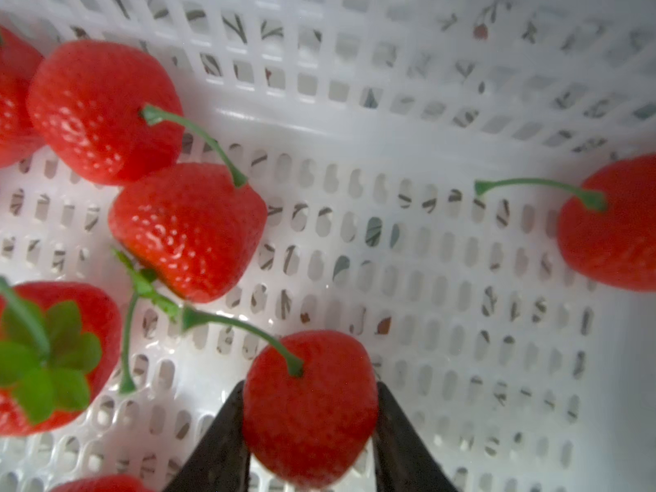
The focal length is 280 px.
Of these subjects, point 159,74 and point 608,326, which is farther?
point 608,326

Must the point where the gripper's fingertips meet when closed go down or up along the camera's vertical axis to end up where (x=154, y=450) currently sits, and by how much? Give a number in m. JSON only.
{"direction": "down", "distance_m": 0.022}

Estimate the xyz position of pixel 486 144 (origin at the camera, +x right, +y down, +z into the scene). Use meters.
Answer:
(0.056, -0.034, 0.101)

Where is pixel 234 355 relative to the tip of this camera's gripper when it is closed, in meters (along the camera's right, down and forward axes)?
(-0.030, -0.011, 0.005)

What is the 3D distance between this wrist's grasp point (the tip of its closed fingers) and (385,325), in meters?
0.03

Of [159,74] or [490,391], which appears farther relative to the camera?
[490,391]

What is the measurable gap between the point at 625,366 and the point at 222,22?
17.0 centimetres

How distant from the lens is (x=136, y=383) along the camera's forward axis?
0.327 feet

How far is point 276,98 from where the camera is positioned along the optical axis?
9.5 centimetres

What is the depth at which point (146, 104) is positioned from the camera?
76 mm

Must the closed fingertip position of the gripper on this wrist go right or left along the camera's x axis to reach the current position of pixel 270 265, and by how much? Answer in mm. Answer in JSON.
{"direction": "left", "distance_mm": 17}

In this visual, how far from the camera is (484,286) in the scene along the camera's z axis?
4.08 inches

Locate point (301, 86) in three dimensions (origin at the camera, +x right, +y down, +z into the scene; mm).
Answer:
(-9, -50, 92)

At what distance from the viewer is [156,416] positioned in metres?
0.10

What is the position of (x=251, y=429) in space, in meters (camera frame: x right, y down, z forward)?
(-0.018, 0.041, 0.066)

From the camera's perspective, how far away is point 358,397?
7.0 cm

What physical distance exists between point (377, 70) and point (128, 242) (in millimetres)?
85

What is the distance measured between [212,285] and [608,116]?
0.416 ft

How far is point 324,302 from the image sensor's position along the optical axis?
10.2 centimetres

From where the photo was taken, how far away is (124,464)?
10.0 centimetres

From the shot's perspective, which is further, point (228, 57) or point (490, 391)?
point (490, 391)

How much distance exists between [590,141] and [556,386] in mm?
81

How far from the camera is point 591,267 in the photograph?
98 millimetres

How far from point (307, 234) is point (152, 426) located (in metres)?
0.09

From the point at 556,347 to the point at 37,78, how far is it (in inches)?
7.22
